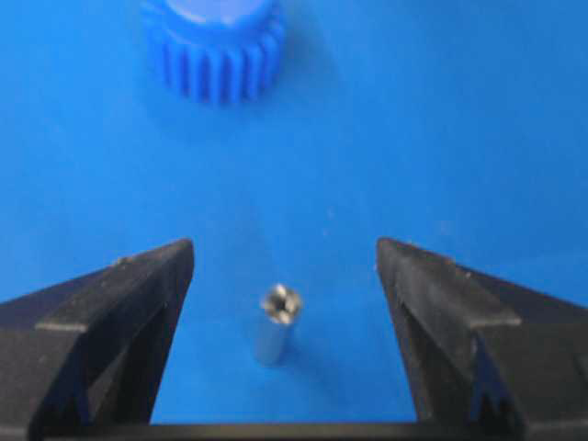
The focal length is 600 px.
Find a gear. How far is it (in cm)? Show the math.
Location: (221, 50)
Endpoints: (148, 52), (282, 52)
Size in pixels = 282 - 148 = 134 px
Physical size ≈ 6.1 cm
Distance = focal length × physical size / size in pixels = 600 × 6.1 / 134 = 27.3 cm
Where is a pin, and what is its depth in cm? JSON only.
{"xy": [274, 323], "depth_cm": 18.1}
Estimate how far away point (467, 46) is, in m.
0.316
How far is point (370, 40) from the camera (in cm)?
31.0
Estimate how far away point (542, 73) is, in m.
0.312
